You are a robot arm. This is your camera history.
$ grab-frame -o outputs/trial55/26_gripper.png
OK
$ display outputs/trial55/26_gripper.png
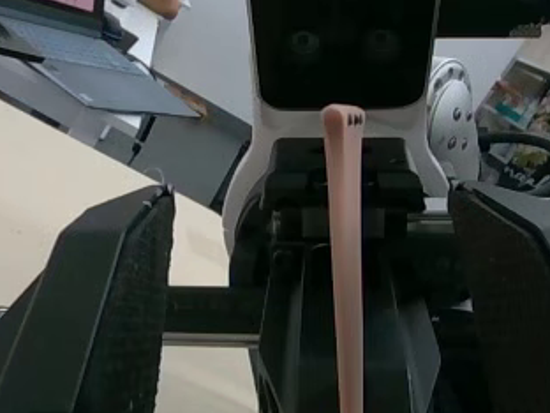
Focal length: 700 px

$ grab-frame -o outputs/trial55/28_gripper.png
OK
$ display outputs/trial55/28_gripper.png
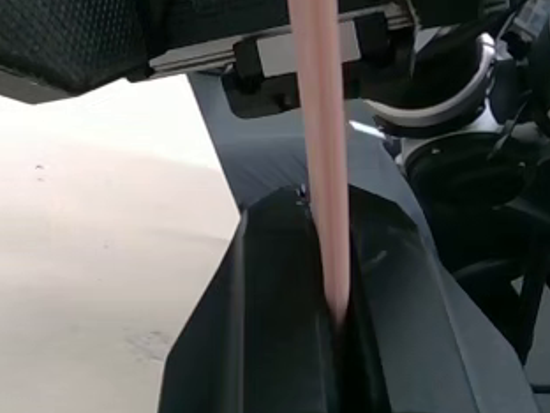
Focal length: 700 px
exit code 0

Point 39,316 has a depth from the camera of 297 millimetres.
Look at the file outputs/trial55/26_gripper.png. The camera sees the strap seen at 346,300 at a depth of 104 millimetres.
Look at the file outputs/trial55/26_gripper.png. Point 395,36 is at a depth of 155 millimetres.
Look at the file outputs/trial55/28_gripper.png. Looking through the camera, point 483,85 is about 325 millimetres away.
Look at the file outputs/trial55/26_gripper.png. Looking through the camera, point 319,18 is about 152 millimetres away.
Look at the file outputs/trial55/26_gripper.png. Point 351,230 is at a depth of 104 millimetres.
